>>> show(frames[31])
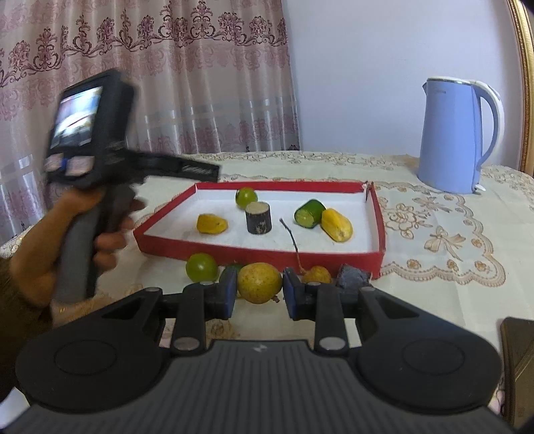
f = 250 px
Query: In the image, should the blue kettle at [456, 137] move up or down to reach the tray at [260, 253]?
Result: Down
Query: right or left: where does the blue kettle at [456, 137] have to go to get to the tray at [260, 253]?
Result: Left
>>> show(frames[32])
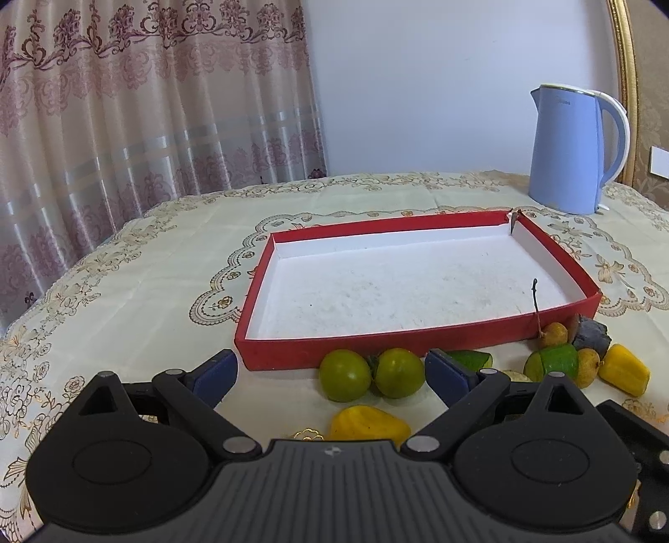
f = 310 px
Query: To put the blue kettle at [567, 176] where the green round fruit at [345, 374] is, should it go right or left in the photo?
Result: Left
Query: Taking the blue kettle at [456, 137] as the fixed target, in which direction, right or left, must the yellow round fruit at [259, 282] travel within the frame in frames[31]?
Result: Right
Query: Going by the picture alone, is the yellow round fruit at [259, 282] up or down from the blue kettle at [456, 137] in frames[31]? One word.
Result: Down
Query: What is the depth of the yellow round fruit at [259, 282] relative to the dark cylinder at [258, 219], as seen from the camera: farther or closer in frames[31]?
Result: Closer
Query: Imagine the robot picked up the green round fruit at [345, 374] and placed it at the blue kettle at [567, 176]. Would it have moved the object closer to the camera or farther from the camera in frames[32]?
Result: Farther
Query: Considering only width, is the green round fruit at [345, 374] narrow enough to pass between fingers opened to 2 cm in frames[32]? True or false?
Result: False
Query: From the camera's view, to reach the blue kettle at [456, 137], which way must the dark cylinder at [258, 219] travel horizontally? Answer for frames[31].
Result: Right
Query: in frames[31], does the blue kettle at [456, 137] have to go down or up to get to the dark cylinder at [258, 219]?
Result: Down
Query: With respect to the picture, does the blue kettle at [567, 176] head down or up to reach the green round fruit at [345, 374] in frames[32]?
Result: Down
